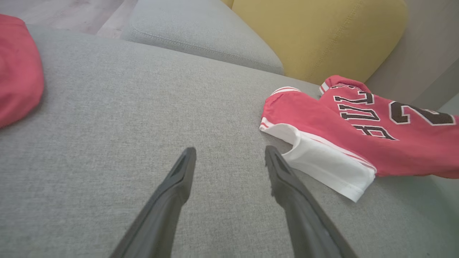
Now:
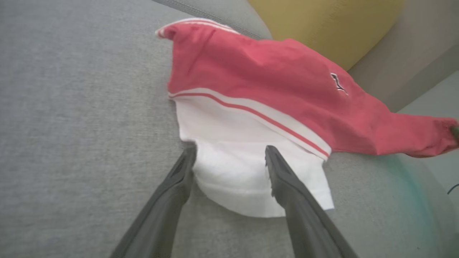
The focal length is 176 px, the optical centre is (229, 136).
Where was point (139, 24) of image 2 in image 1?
[169, 75]
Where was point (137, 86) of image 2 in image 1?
[169, 121]
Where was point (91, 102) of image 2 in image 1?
[141, 133]
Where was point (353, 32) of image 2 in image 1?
[360, 50]
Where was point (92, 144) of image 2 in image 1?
[143, 160]
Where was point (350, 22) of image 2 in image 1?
[354, 42]
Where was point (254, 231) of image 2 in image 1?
[251, 220]
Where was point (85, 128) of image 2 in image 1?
[139, 149]
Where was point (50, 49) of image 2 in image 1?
[115, 101]
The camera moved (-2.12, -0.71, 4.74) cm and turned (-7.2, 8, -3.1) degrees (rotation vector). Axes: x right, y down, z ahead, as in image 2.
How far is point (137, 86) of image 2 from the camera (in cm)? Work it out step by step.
In image 1: (169, 121)
Lens distortion: small
Without the rotation = (169, 121) rotated by (7.2, -8, 3.1) degrees = (140, 92)
Disparity in y = 92 - 86 = 6 px, too small to triangulate
Estimated depth ≈ 12.6 cm
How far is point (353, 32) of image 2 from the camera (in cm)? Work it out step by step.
In image 1: (360, 50)
Lens distortion: too large to triangulate
Estimated depth ≈ 54.5 cm
